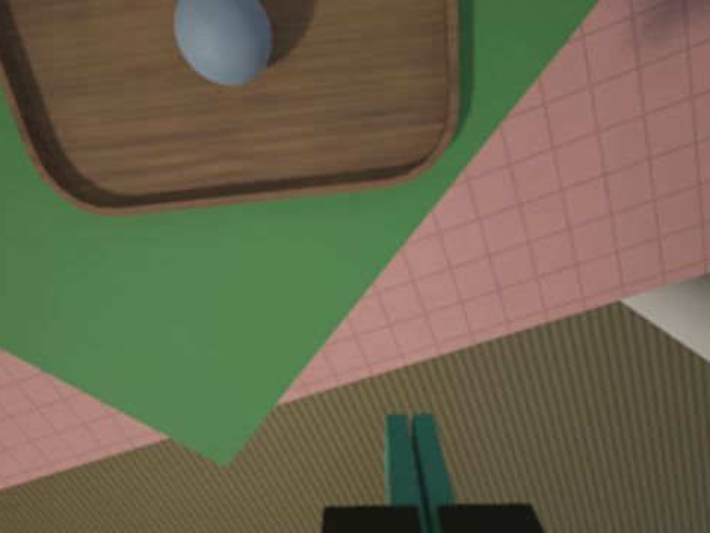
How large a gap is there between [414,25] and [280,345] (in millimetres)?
208

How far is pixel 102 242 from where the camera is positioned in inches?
9.53

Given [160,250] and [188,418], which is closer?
[160,250]

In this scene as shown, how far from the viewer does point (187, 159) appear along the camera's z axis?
0.219m

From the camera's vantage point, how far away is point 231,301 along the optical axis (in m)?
0.253

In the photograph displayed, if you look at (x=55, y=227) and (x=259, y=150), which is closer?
(x=259, y=150)

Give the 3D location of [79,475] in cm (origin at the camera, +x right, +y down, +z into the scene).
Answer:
(-83.9, 63.7, 116.5)

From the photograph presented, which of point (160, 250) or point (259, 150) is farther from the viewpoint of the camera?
point (160, 250)

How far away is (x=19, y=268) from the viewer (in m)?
0.251

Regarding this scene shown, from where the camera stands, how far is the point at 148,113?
0.212 m

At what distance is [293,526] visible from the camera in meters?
1.209

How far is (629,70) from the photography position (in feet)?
0.651

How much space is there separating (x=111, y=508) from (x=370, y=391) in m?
0.937

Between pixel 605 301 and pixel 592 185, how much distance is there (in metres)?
0.078

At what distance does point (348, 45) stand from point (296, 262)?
0.126m

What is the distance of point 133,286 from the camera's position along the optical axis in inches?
9.92

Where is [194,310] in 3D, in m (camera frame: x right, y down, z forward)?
(-0.108, 0.029, 0.256)

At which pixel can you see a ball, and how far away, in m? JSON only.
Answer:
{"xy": [224, 39], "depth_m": 0.161}

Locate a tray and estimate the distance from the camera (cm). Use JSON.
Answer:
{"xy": [210, 139], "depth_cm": 21.5}
